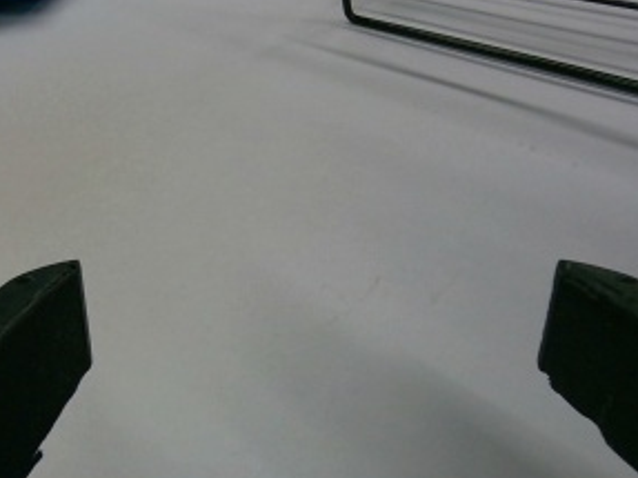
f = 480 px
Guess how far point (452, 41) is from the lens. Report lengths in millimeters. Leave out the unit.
234
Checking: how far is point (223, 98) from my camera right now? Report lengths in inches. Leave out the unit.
9.3
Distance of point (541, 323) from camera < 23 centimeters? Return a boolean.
true
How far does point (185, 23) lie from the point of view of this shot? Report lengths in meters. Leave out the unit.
0.294
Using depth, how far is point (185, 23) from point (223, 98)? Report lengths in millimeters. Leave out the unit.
93
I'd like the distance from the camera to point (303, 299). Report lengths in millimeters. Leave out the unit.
161
